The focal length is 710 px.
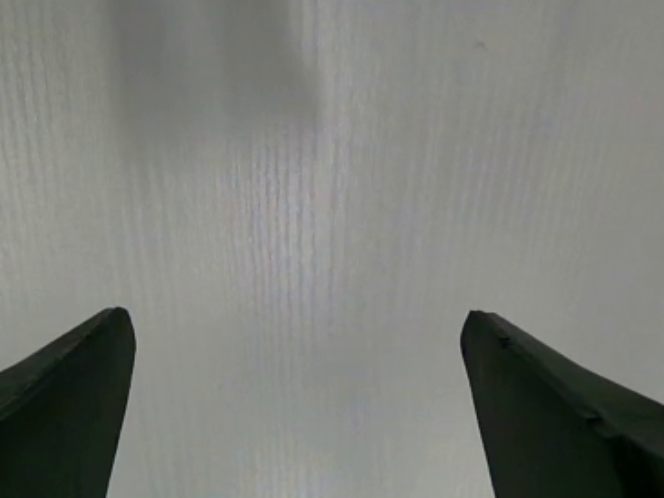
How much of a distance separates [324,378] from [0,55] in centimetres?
15.2

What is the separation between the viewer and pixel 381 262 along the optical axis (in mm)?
245

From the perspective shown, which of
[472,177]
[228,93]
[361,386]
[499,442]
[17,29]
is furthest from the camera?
[361,386]

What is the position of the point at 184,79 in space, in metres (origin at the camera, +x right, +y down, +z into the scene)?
(-0.043, -0.049, 0.202)

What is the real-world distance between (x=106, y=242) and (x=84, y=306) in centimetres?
2.4

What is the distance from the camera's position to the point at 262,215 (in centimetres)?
22.7

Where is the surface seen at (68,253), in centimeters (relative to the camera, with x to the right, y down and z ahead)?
(-8.2, 0.1, 21.7)

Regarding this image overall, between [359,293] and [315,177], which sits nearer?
[315,177]

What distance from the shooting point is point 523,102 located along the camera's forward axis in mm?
231

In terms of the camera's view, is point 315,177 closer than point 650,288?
Yes

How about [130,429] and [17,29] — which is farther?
[130,429]

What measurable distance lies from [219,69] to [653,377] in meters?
0.221

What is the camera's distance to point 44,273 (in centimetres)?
21.8

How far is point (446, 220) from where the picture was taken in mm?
244

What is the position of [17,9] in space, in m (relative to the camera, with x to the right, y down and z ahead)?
(-0.084, -0.064, 0.184)

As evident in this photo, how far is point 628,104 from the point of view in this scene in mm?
241

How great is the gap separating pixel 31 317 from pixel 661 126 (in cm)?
22.1

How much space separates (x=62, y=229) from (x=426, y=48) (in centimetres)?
12.4

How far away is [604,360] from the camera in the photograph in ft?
0.951

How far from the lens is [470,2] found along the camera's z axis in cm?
21.3

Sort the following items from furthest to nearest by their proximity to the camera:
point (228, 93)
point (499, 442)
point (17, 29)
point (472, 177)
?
point (472, 177)
point (228, 93)
point (17, 29)
point (499, 442)

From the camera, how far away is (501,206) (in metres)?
0.246

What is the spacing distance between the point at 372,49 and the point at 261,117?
0.128 ft
